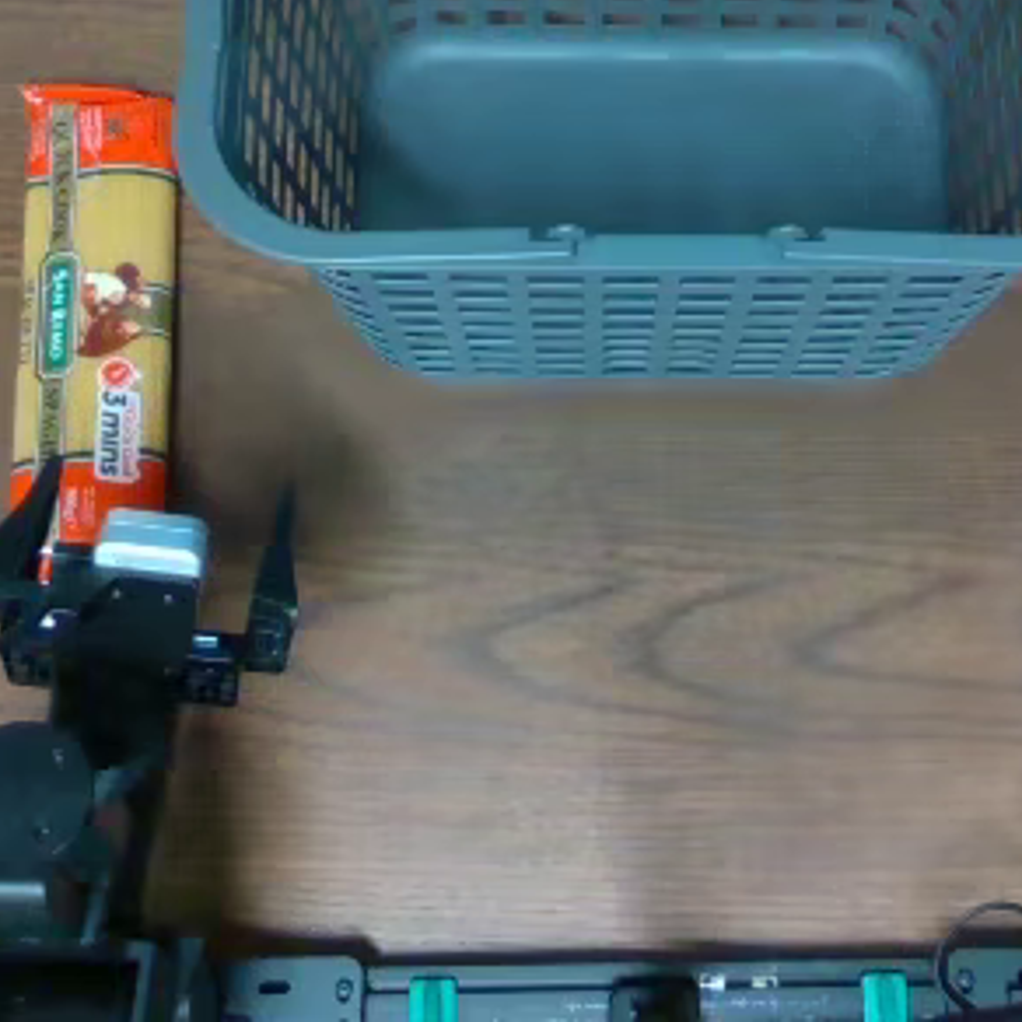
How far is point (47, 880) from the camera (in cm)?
57.4
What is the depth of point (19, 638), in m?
0.68
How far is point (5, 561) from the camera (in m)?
0.69
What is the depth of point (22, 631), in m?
0.68
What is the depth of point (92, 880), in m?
0.62
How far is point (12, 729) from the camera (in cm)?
59.7
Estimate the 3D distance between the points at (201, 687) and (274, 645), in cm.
3.7
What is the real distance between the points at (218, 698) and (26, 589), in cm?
10.4
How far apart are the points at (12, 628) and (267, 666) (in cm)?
12.5
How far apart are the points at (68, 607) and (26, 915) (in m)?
0.15
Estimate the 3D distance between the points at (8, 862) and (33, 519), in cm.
18.0
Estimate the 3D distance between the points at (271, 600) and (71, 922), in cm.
16.1
